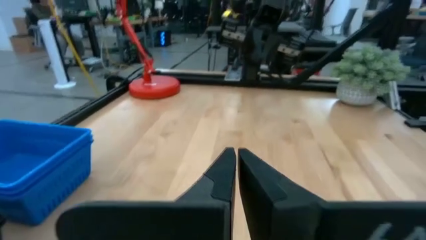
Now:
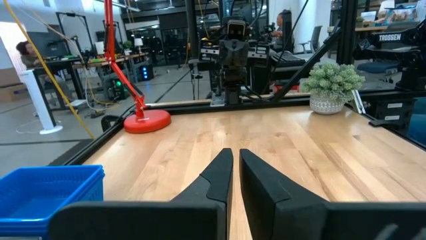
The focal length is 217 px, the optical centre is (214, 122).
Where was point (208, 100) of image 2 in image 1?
[223, 73]
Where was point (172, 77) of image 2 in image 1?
[189, 45]
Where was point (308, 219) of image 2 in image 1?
on the gripper
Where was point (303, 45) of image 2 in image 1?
[333, 27]
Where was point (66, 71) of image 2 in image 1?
[84, 27]
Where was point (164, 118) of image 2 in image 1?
[172, 86]
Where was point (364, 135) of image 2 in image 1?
[398, 136]
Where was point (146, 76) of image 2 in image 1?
[163, 42]
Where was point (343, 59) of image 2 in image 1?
[387, 43]
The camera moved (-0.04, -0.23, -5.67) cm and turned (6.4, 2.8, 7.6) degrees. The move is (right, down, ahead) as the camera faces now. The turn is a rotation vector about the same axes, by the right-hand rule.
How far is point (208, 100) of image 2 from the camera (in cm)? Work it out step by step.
In image 1: (223, 73)
Lens distortion: small
Without the rotation = (223, 73) rotated by (-6.4, -2.8, -7.6) degrees = (207, 98)
Parallax in y = 98 − 100 = -2 px, too small to triangulate
Depth by eye ≈ 83.4 cm
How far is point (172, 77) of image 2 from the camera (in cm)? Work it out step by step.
In image 1: (189, 45)
Lens distortion: small
Without the rotation = (189, 45) rotated by (-6.4, -2.8, -7.6) degrees = (171, 75)
Parallax in y = 75 − 77 = -2 px, too small to triangulate
Depth by eye ≈ 456.6 cm
